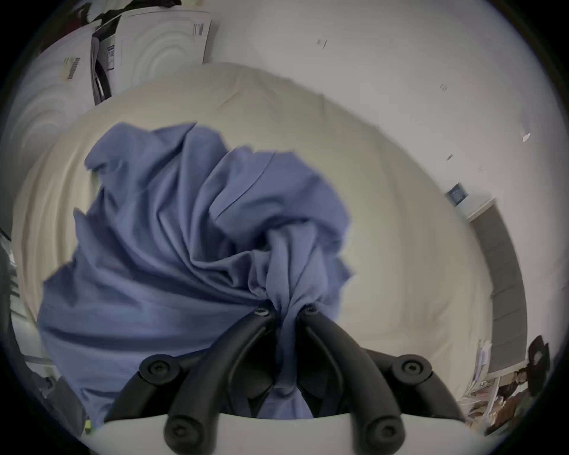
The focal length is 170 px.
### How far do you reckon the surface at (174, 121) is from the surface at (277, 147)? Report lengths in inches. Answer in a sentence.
The distance from the surface at (174, 121) to the surface at (277, 147) is 7.4 inches.

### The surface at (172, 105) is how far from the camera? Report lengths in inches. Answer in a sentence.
The distance from the camera to the surface at (172, 105) is 9.0 inches.

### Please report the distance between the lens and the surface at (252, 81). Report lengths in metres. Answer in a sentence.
In camera coordinates, the surface at (252, 81) has a depth of 0.463 metres.

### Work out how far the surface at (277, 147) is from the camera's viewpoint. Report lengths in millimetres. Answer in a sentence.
From the lens, the surface at (277, 147) is about 264 millimetres away.

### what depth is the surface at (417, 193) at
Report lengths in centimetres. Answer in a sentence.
The surface at (417, 193) has a depth from the camera of 52.5 centimetres.

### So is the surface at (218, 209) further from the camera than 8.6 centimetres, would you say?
Yes

